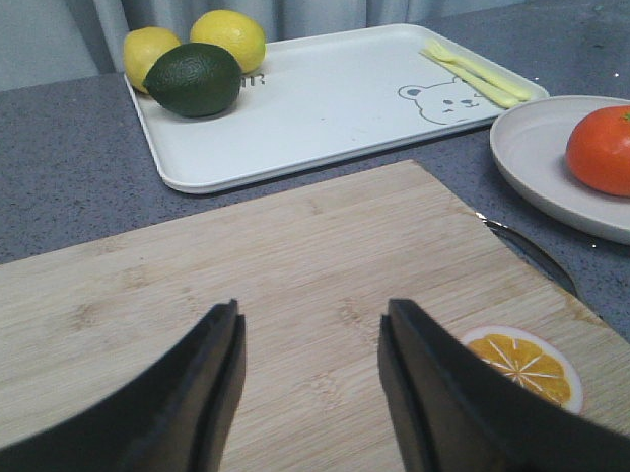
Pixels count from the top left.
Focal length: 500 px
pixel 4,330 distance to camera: 263 mm
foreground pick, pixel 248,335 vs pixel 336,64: Pixel 248,335
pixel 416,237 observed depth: 320 mm
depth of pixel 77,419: 71 mm
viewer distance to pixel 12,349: 254 mm
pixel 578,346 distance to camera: 256 mm
